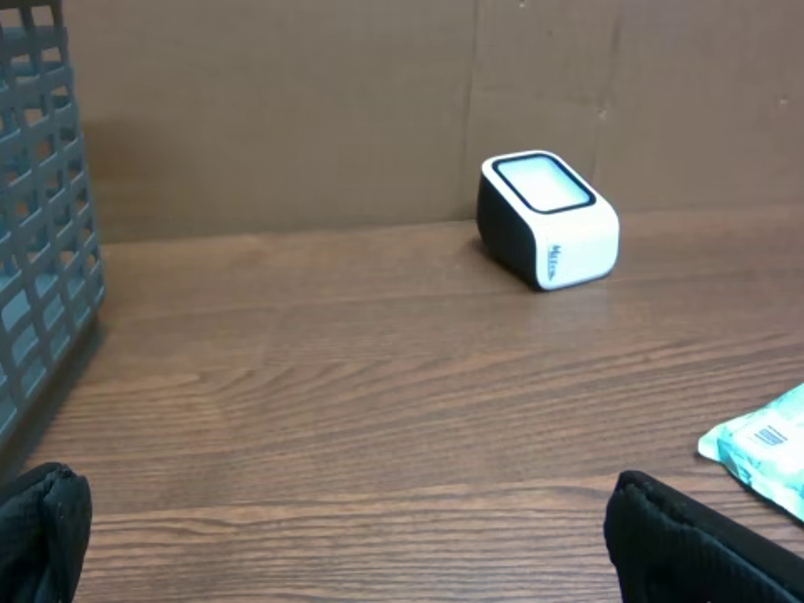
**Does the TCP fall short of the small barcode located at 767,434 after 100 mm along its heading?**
yes

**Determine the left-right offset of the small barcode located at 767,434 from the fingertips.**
right by 235 mm

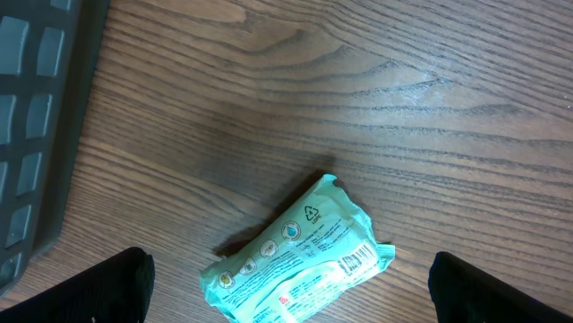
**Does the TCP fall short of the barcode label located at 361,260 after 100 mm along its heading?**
no

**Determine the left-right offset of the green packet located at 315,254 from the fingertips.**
right by 19 mm

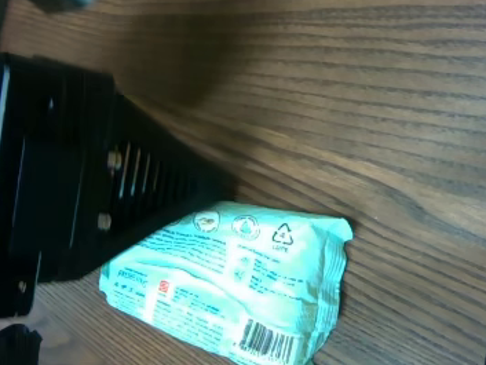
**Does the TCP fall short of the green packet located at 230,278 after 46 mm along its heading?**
yes

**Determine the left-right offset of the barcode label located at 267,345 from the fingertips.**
left by 3 mm

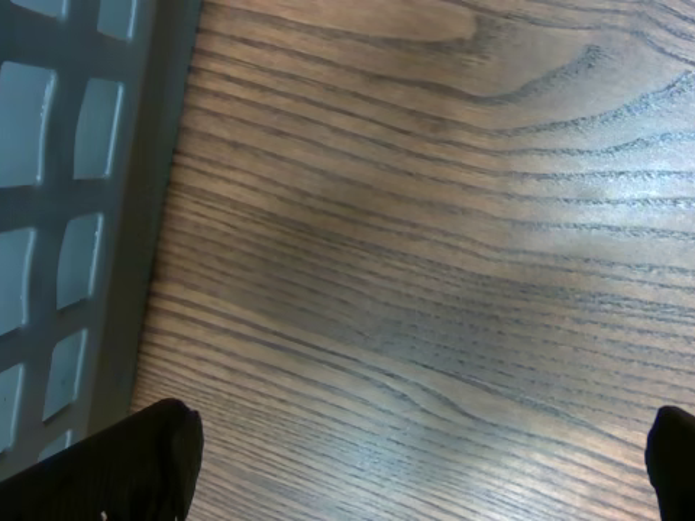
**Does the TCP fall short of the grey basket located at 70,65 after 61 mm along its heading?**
no

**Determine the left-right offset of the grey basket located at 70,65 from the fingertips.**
left by 77 mm

